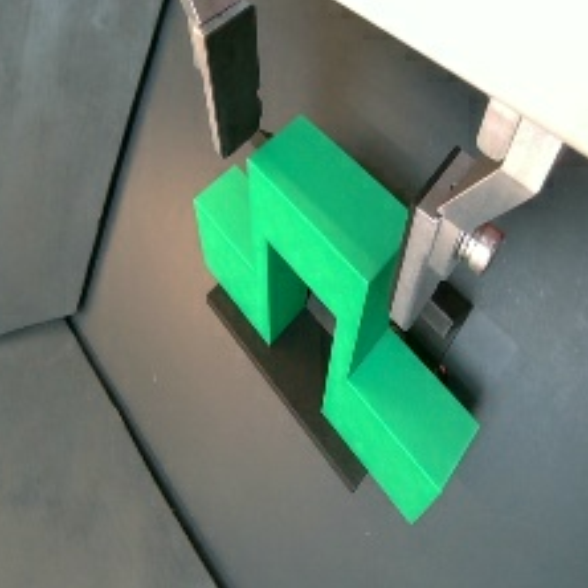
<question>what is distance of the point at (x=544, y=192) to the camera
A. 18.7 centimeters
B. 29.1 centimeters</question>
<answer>A</answer>
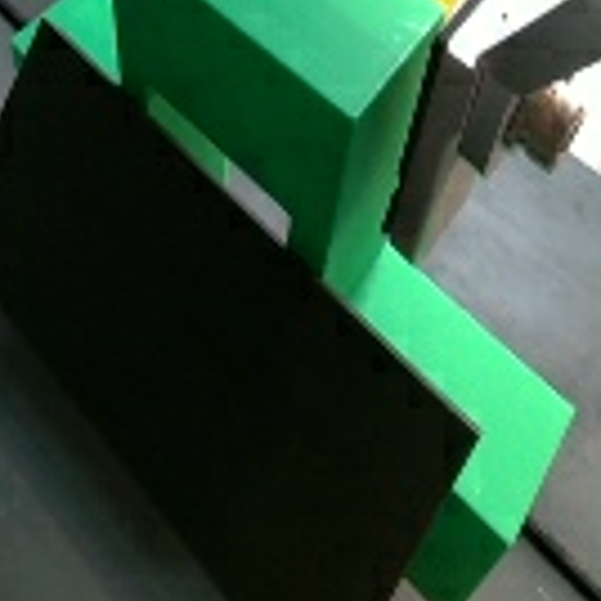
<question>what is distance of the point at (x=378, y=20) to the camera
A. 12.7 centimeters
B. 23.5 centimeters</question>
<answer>A</answer>
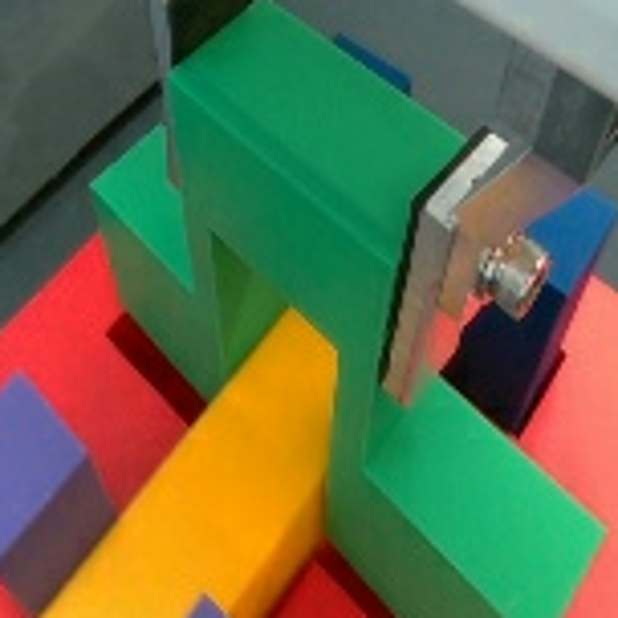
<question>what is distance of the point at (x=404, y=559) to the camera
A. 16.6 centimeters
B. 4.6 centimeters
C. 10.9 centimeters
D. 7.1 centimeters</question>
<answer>A</answer>
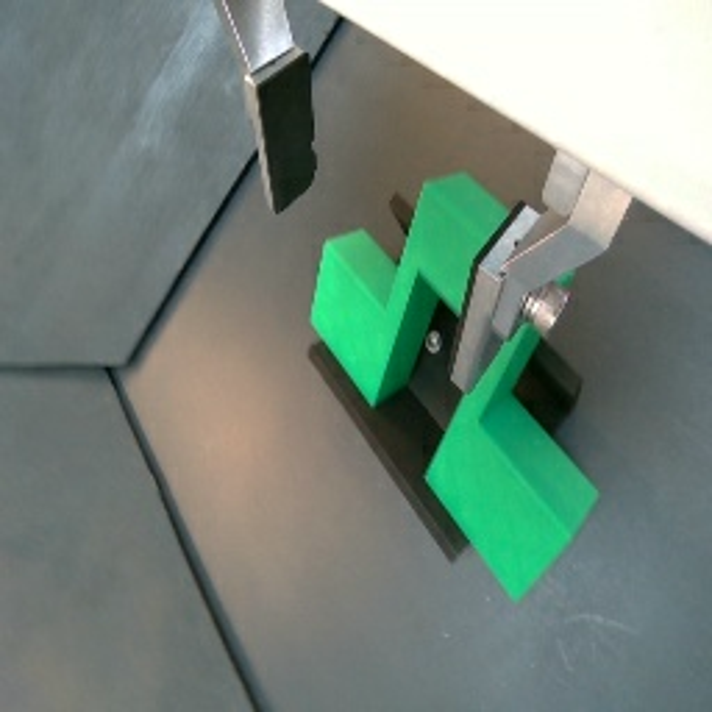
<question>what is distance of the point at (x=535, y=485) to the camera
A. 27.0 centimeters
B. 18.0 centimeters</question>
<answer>B</answer>
